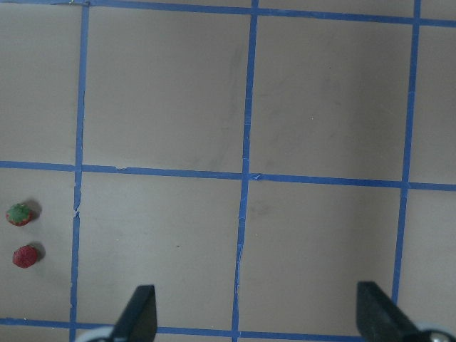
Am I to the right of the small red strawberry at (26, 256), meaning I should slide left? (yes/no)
Yes
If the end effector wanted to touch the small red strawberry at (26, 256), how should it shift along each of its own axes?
30.5 cm left / 9.4 cm down / 29.8 cm forward
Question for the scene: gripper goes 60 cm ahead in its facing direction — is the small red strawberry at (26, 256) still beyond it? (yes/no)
No
